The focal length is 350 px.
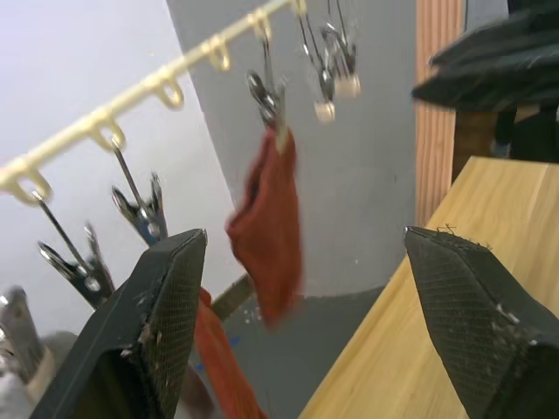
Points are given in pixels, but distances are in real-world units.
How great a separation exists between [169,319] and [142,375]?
12 mm

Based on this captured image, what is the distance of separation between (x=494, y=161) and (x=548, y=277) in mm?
229

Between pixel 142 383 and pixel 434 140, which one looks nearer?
pixel 142 383

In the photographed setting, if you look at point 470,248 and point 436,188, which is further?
point 436,188

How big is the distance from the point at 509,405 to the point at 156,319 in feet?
0.22

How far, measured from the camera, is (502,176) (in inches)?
17.23

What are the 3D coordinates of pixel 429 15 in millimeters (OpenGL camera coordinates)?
(168, 207, -364)

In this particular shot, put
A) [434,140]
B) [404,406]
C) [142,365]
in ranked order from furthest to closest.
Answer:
[434,140], [404,406], [142,365]

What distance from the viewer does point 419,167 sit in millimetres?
459

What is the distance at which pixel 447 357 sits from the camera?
0.262 ft

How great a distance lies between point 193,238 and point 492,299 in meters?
0.07

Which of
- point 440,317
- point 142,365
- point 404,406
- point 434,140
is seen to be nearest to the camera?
point 142,365

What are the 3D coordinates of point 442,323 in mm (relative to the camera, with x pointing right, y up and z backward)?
(41, -28, -82)

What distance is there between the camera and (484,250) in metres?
0.08

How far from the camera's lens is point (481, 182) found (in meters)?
0.44

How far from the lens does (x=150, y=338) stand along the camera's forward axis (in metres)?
0.06

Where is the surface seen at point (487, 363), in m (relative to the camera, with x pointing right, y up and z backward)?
(0.041, -0.030, -0.065)

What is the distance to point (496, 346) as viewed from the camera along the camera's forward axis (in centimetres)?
6.2

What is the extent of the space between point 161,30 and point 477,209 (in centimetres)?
82.3

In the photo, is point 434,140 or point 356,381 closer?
point 356,381

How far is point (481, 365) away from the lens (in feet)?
0.22

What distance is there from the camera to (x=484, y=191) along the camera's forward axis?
1.376 ft

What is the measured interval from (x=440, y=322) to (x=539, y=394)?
2.6cm
